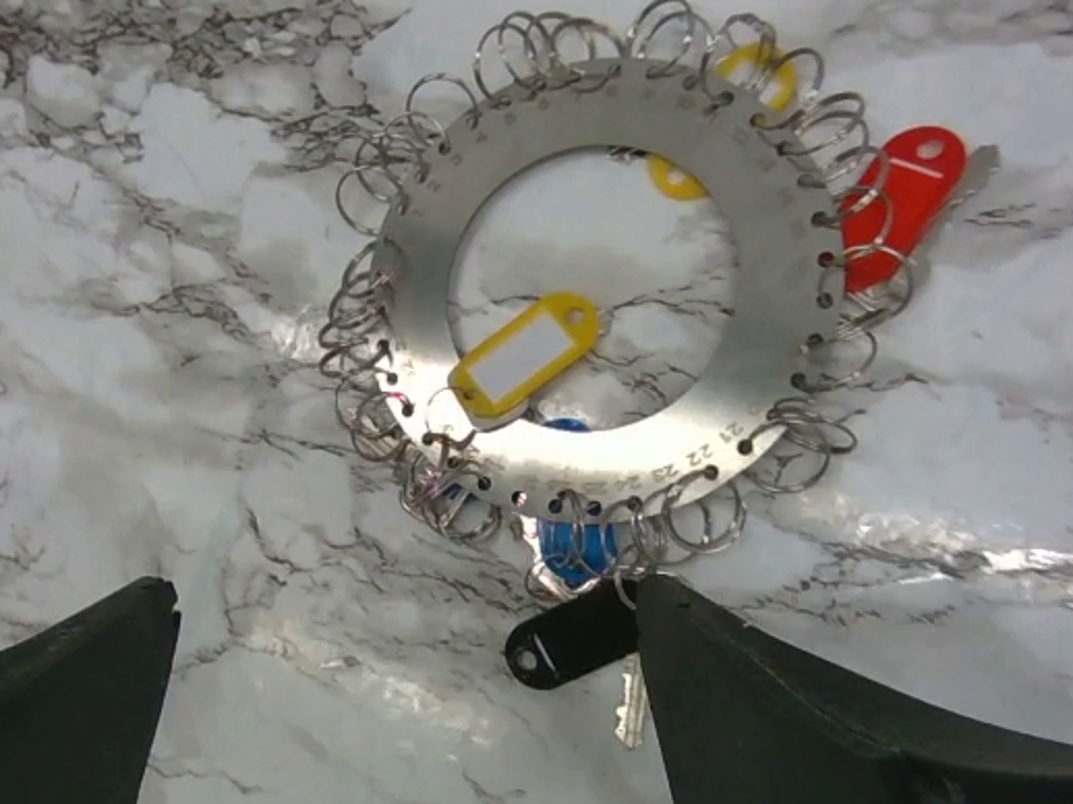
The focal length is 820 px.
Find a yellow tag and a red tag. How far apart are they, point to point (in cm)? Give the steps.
Yellow tag: pixel (500, 374), depth: about 24.7 cm
Red tag: pixel (929, 156), depth: about 21.7 cm
Difference across the image: about 12.6 cm
Depth difference = 24.7 - 21.7 = 3.0 cm
Distance = sqrt(difference across the image^2 + depth difference^2) = sqrt(12.6^2 + 3.0^2) = 13.0 cm
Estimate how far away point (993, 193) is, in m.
0.215
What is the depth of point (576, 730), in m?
0.244
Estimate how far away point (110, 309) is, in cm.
30.0
